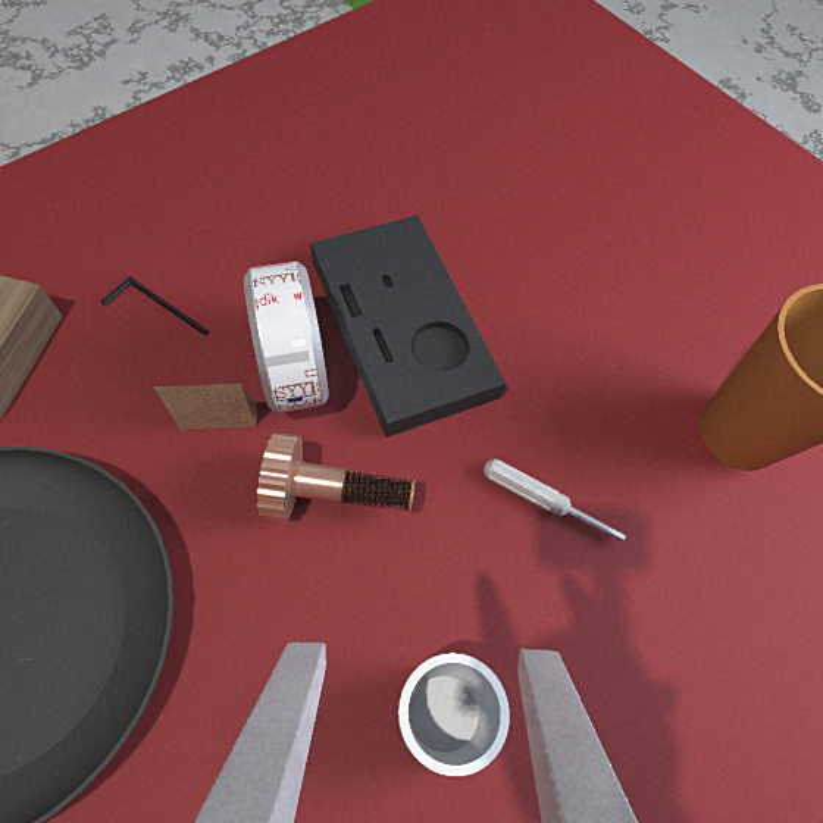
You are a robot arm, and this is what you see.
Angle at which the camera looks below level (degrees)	64
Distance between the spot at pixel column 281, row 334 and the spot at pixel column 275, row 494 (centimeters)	8.4
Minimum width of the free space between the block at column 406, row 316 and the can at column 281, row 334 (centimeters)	1.7
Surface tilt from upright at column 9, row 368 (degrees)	0
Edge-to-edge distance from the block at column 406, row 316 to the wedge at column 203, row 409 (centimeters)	6.8
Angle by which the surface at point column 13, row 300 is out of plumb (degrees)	90
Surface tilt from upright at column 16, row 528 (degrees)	90
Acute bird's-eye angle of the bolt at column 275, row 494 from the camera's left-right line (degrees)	7
